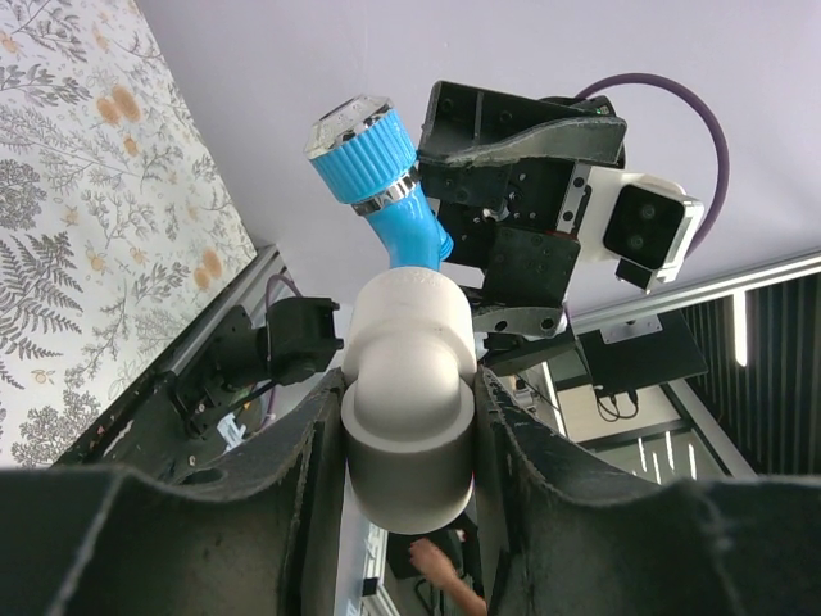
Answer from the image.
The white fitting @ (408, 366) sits 4.7 inches from the camera.
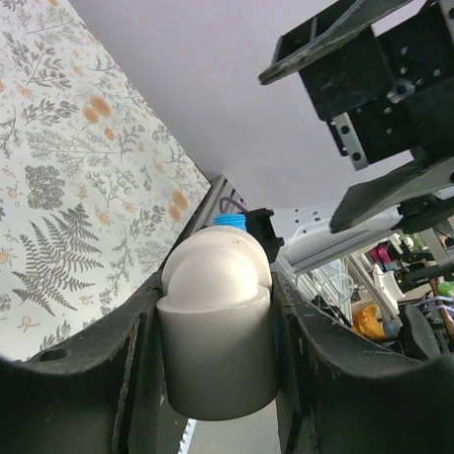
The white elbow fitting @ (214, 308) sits 4.1 inches from the camera.
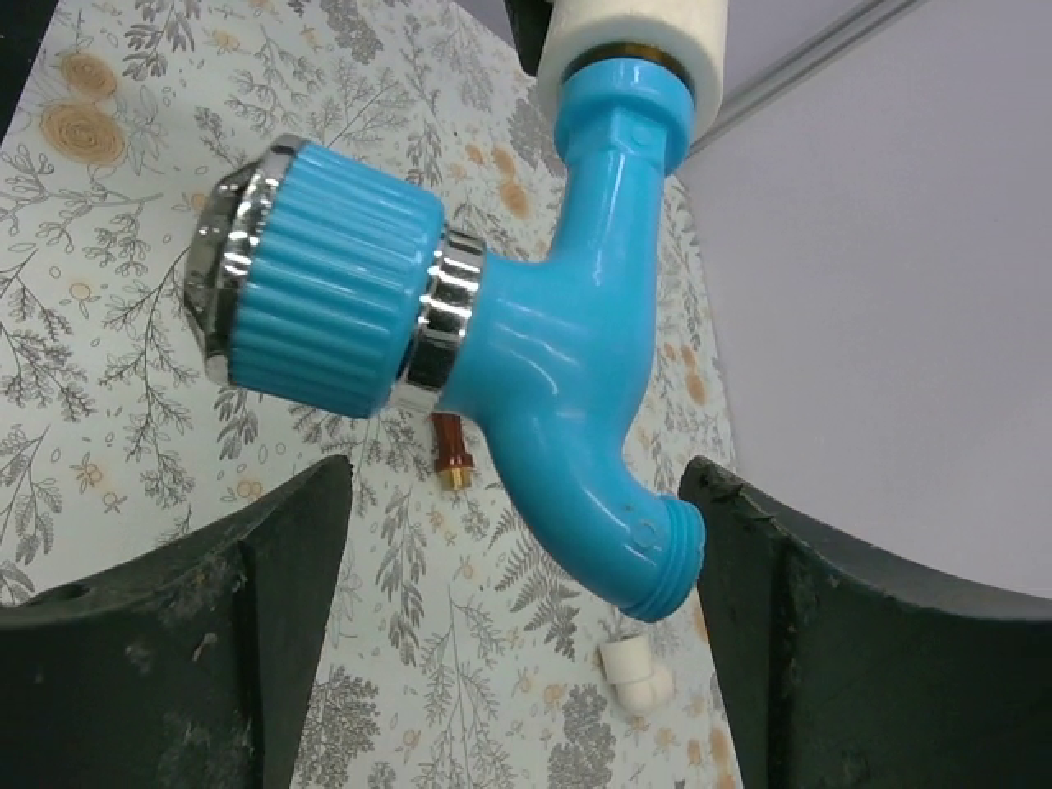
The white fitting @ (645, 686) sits 18.7 inches from the camera.
